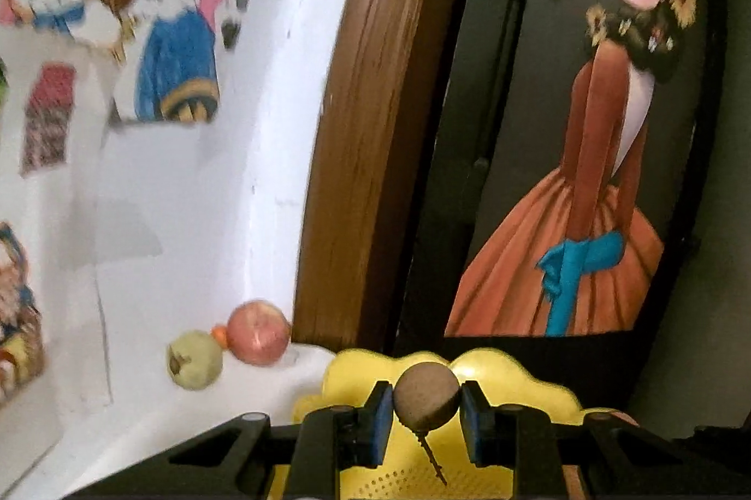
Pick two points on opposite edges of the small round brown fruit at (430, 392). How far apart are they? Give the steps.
Real size ≈ 2.5 cm
Opposite edges: (397, 415), (456, 376)
Size in the image = √((456 − 397)² + (415 − 376)²) = 71 px
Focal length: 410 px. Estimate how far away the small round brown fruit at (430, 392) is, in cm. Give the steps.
Distance = focal length × real size ÷ size in the image = 410 × 2.5 ÷ 71 = 14.4 cm
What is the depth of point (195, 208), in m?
0.32
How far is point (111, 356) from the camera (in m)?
0.24
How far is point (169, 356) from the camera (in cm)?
31.0
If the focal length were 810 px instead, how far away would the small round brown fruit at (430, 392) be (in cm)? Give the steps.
Distance = focal length × real size ÷ size in the image = 810 × 2.5 ÷ 71 = 28.5 cm
